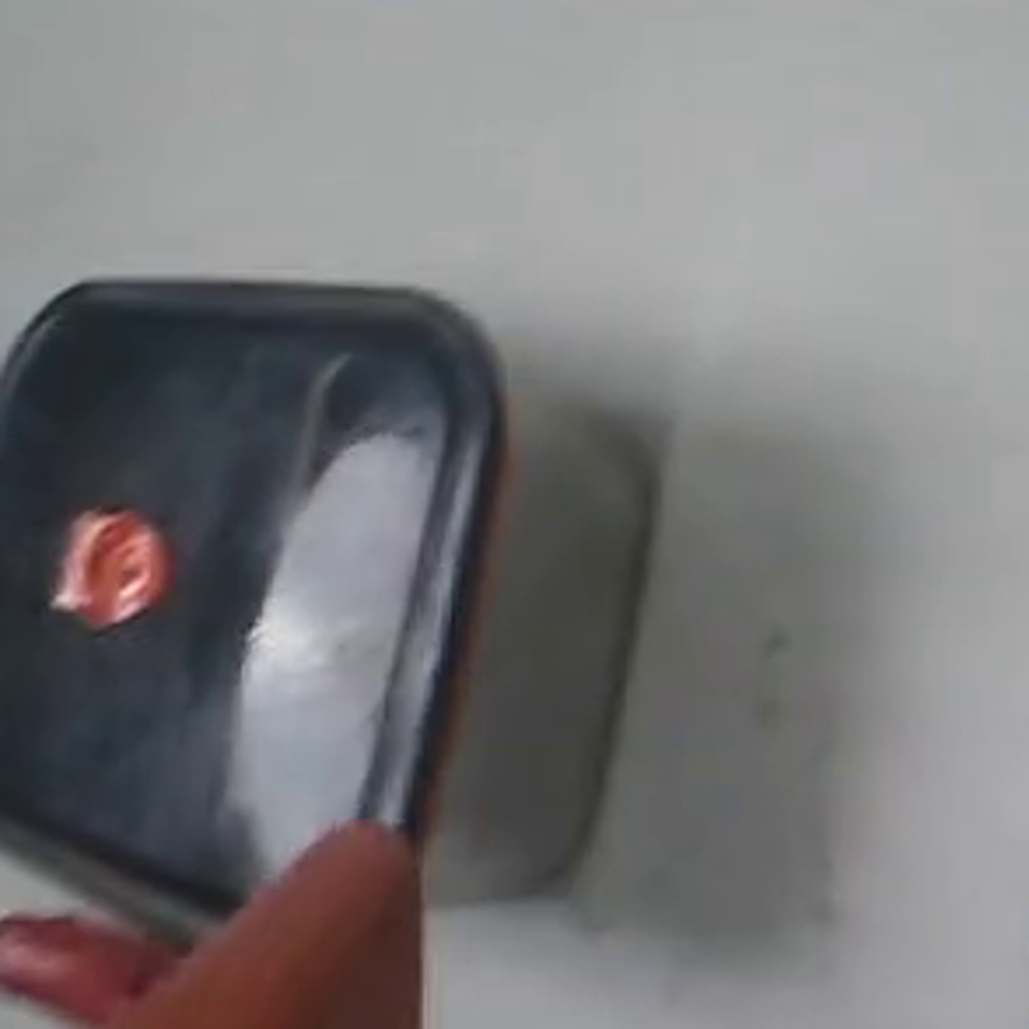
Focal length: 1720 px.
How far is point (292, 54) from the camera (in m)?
0.588
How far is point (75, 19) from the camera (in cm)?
69.9
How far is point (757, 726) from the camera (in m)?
0.394
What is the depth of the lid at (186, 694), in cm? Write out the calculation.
Physical span ≈ 15.2 cm
Endpoints: (144, 914), (264, 288)
Span in the image = √((264 - 144)² + (914 - 288)²) = 637 px
Depth = focal length · physical span / span in the image = 1720 · 15.2 / 637 = 41.0 cm
